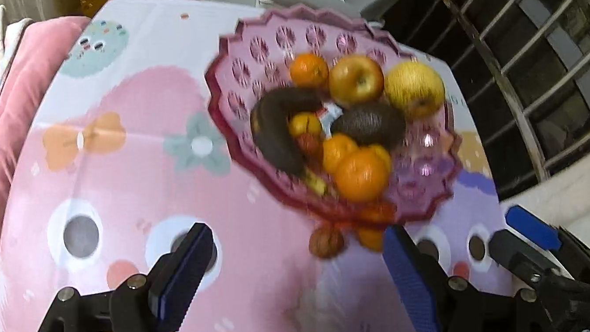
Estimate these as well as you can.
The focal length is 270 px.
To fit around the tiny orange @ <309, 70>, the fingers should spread 43 millimetres.
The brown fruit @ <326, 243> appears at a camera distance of 219 millimetres.
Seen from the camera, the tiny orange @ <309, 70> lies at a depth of 281 millimetres.
